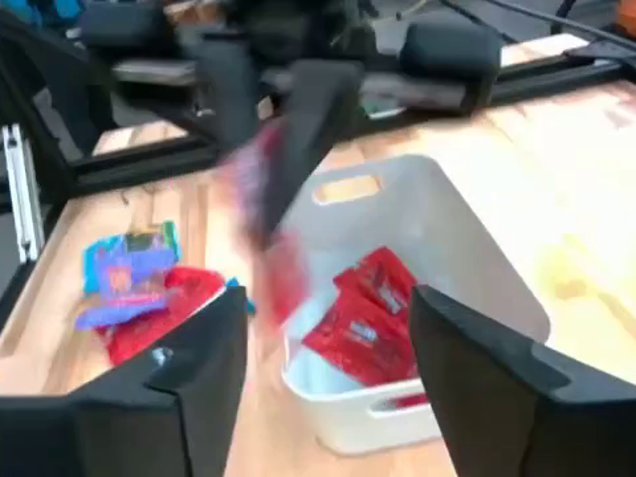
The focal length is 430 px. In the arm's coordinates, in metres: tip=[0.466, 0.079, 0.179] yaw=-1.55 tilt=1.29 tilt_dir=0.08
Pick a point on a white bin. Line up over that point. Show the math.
White bin: pixel (433, 265)
Spot straight below the gripper: below the picture
Gap right in the picture ≈ 0.068 m
Gap up in the picture ≈ 0.191 m
Picture right, in the arm's axes = (cos(yaw), sin(yaw)) = (cos(-1.55), sin(-1.55)) = (0.021, -1.000)
Picture up, in the arm's axes = (-sin(yaw), cos(yaw)) = (1.000, 0.021)
Move = gap right · picture right + gap up · picture up = 0.068 · (0.021, -1.000) + 0.191 · (1.000, 0.021) = (0.192, -0.064) m
New position = tip + move = (0.466, 0.079) + (0.192, -0.064) = (0.658, 0.015) m
Length of the move = √(0.192² + (-0.064)²) = 0.202 m
Lined up already (within 0.02 m)? 0.202 ≥ 0.02, so no
